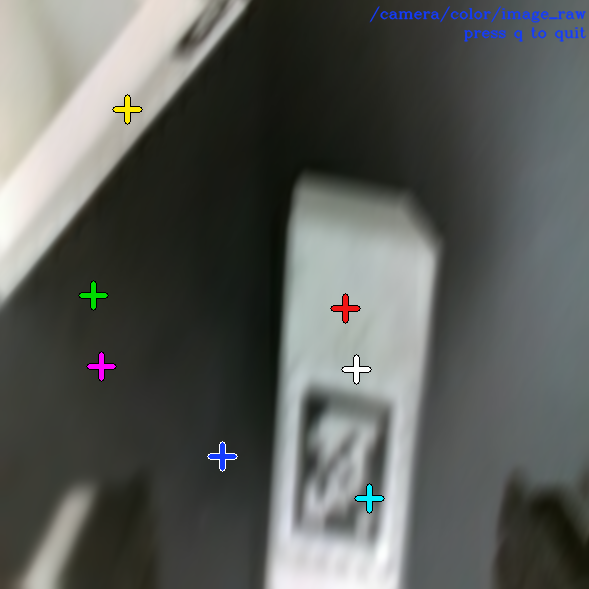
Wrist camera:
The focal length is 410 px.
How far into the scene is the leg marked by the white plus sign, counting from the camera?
around 3.5in
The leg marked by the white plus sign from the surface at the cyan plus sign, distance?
around 0.7in
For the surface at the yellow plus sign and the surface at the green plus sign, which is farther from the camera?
the surface at the green plus sign
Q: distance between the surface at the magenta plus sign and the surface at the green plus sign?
around 0.5in
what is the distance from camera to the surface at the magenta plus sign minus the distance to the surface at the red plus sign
around 1.4in
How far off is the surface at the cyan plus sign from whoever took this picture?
around 3.7in
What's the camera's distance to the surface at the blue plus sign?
around 5.0in
